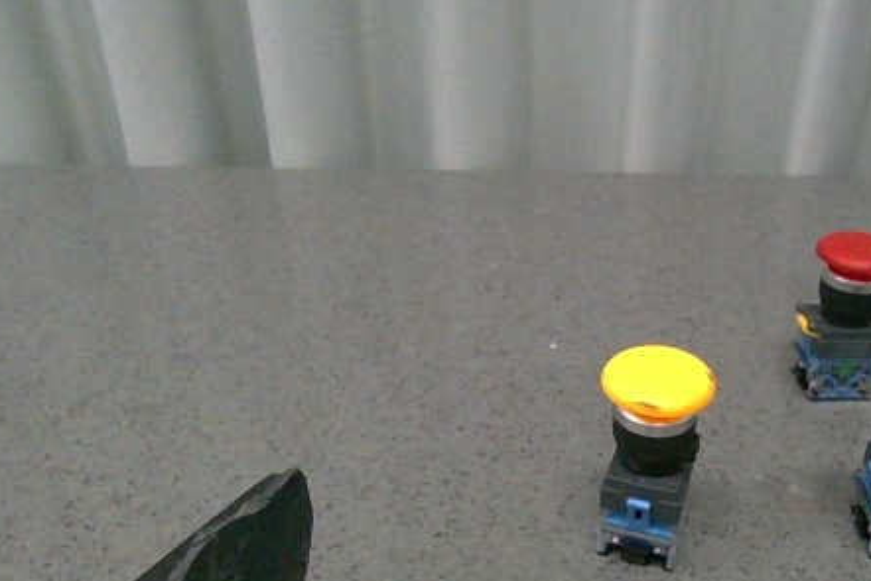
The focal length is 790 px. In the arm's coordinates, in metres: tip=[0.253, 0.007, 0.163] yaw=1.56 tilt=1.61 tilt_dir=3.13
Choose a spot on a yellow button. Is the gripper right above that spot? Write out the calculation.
Yellow button: at (653, 451)
Spot straight below the gripper: below the picture
Offset right in the picture ≈ 0.028 m
Offset up in the picture ≈ 0.132 m
Picture right, in the arm's axes = (cos(yaw), sin(yaw)) = (cos(1.56), sin(1.56)) = (0.011, 1.000)
Picture up, in the arm's axes = (-sin(yaw), cos(yaw)) = (-1.000, 0.011)
Move = offset right · picture right + offset up · picture up = 0.028 · (0.011, 1.000) + 0.132 · (-1.000, 0.011) = (-0.132, 0.029) m
Goal = tip + move = (0.253, 0.007) + (-0.132, 0.029) = (0.121, 0.036) m
Length of the move = √((-0.132)² + 0.029²) = 0.135 m
Lined up (within 0.02 m)? 0.135 ≥ 0.02, so no
